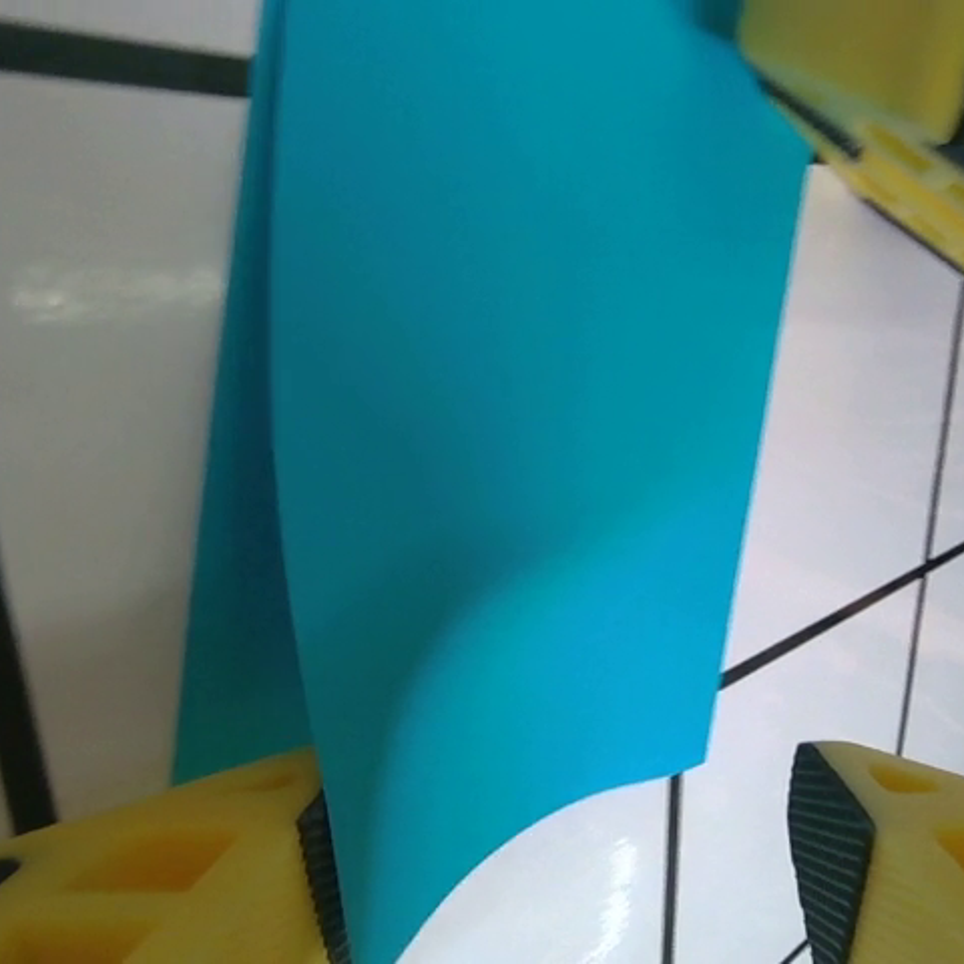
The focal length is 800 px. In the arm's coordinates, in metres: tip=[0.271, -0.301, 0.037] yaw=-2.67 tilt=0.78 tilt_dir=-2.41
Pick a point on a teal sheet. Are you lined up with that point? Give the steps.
Teal sheet: at (529, 205)
Going straight down, the gripper lands at: (460, 692)
Offset right in the picture ≈ 0.014 m
Offset up in the picture ≈ 0.066 m
Picture right, in the arm's axes = (cos(yaw), sin(yaw)) = (cos(-2.67), sin(-2.67)) = (-0.891, -0.454)
Picture up, in the arm's axes = (-sin(yaw), cos(yaw)) = (0.454, -0.891)
Move = offset right * picture right + offset up * picture up = 0.014 * (-0.891, -0.454) + 0.066 * (0.454, -0.891) = (0.017, -0.065) m
Target = tip + move = (0.271, -0.301) + (0.017, -0.065) = (0.288, -0.366) m
Length of the move = sqrt(0.017^2 + (-0.065)^2) = 0.067 m
Lined up (within 0.02 m)? 0.067 >= 0.02, so no
